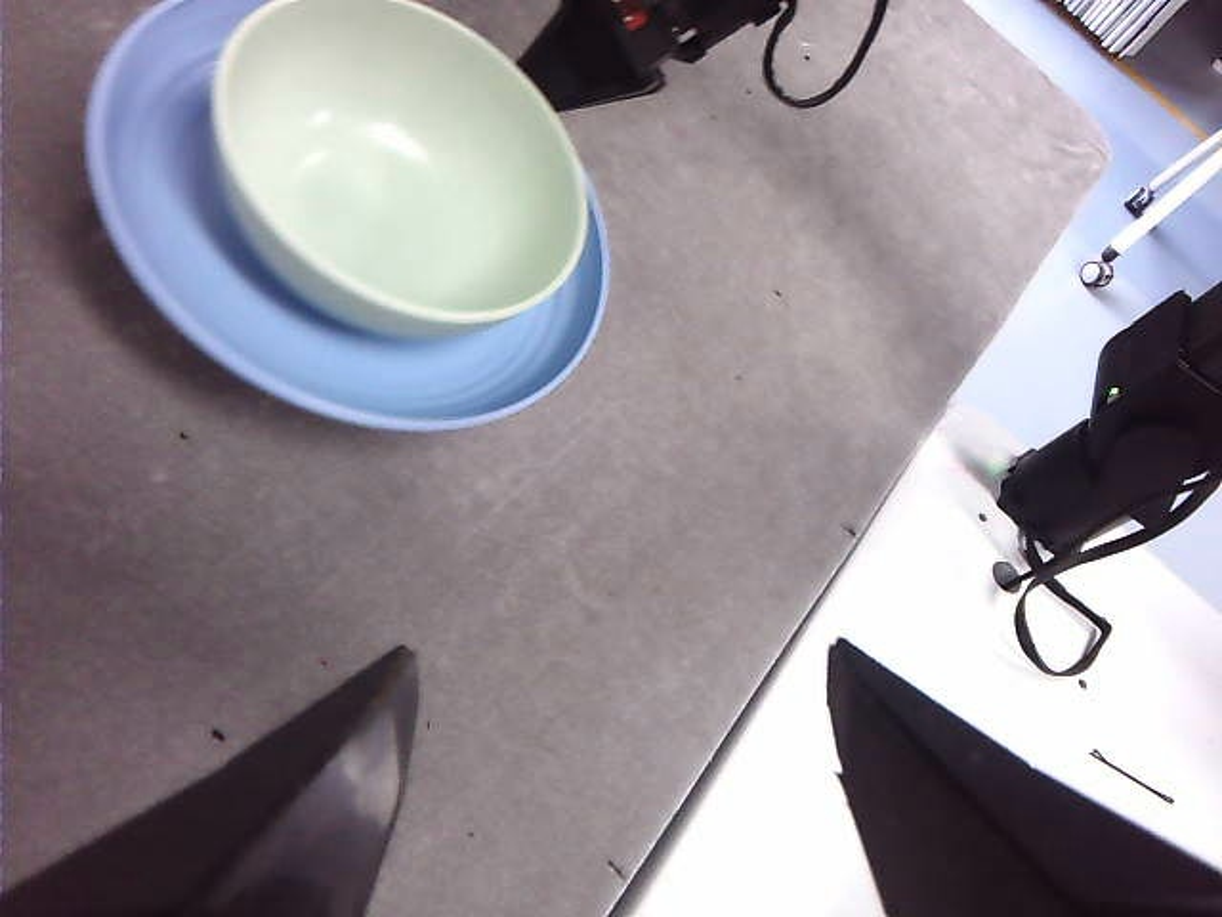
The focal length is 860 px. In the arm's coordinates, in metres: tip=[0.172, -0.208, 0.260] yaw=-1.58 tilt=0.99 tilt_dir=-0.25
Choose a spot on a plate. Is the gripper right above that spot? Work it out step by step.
Plate: at (459, 363)
Spot straight below the gripper: (405, 899)
Error right in the picture ~ -0.008 m (as if seen from straight overhead; perspective puts the point's pixel right of the landing spot)
Error up in the picture ~ 0.225 m
Picture right, in the arm's axes = (cos(yaw), sin(yaw)) = (cos(-1.58), sin(-1.58)) = (-0.009, -1.000)
Picture up, in the arm's axes = (-sin(yaw), cos(yaw)) = (1.000, -0.009)
Move = error right * picture right + error up * picture up = -0.008 * (-0.009, -1.000) + 0.225 * (1.000, -0.009) = (0.225, 0.006) m
Goal = tip + move = (0.172, -0.208) + (0.225, 0.006) = (0.397, -0.202) m
Length of the move = sqrt(0.225**2 + 0.006**2) = 0.225 m
Lined up (within 0.02 m)? 0.225 >= 0.02, so no
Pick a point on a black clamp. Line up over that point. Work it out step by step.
Black clamp: at (1127, 459)
Spot straight below the gripper: (405, 899)
Error right in the picture ~ 0.331 m
Error up in the picture ~ 0.207 m
Picture right, in the arm's axes = (cos(yaw), sin(yaw)) = (cos(-1.58), sin(-1.58)) = (-0.009, -1.000)
Picture up, in the arm's axes = (-sin(yaw), cos(yaw)) = (1.000, -0.009)
Move = error right * picture right + error up * picture up = 0.331 * (-0.009, -1.000) + 0.207 * (1.000, -0.009) = (0.204, -0.333) m
Goal = tip + move = (0.172, -0.208) + (0.204, -0.333) = (0.376, -0.541) m
Length of the move = sqrt(0.204**2 + (-0.333)**2) = 0.391 m
Lined up to begin with (within 0.02 m)? 0.391 >= 0.02, so no
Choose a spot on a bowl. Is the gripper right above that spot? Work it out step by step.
Bowl: at (392, 163)
Spot straight below the gripper: (405, 899)
Error right in the picture ~ -0.056 m
Error up in the picture ~ 0.329 m
Picture right, in the arm's axes = (cos(yaw), sin(yaw)) = (cos(-1.58), sin(-1.58)) = (-0.009, -1.000)
Picture up, in the arm's axes = (-sin(yaw), cos(yaw)) = (1.000, -0.009)
Move = error right * picture right + error up * picture up = -0.056 * (-0.009, -1.000) + 0.329 * (1.000, -0.009) = (0.330, 0.053) m
Goal = tip + move = (0.172, -0.208) + (0.330, 0.053) = (0.502, -0.155) m
Length of the move = sqrt(0.330**2 + 0.053**2) = 0.334 m
Lined up (within 0.02 m)? 0.334 >= 0.02, so no
